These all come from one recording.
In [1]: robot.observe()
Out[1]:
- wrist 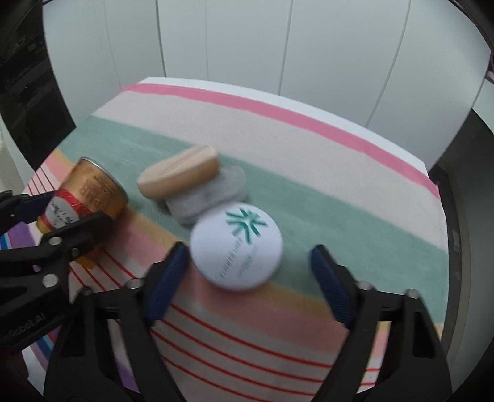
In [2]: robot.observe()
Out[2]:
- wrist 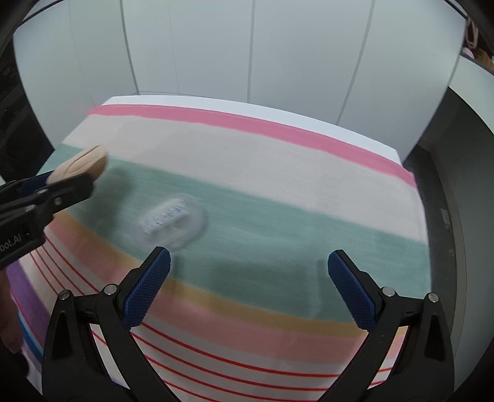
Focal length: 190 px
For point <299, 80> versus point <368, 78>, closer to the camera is point <368, 78>.
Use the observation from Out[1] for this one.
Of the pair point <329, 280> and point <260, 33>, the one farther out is point <260, 33>.
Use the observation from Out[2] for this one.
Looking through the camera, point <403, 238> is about 5.5 inches away.
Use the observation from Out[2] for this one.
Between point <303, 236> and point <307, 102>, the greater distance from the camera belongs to point <307, 102>.
